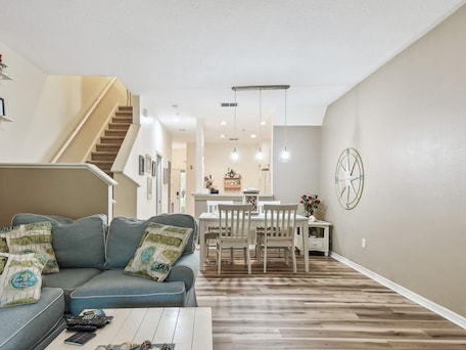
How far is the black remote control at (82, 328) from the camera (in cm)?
180.3
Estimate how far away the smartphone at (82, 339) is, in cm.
168.8
